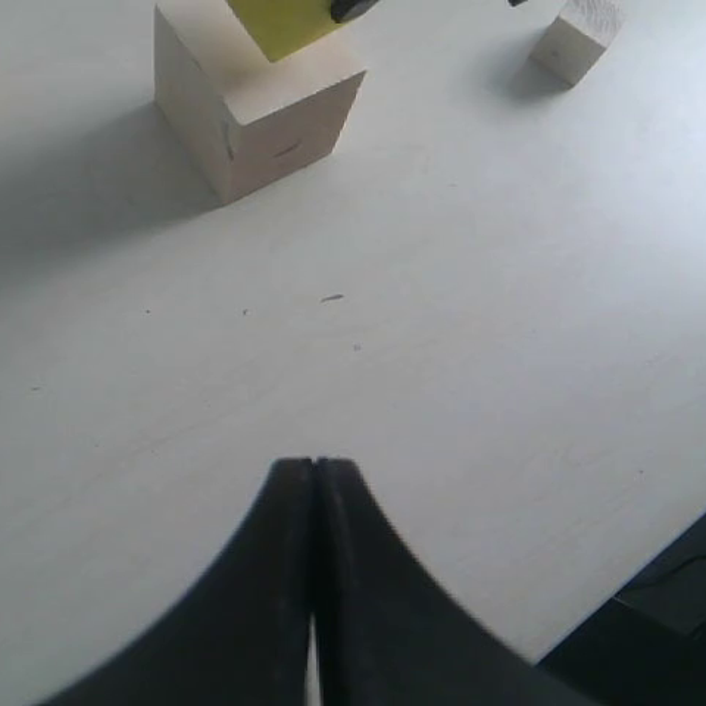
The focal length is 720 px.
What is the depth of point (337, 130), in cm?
42.1
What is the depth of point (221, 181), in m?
0.405
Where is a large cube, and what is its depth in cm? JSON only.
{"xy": [272, 109], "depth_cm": 35.4}
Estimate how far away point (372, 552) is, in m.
0.086
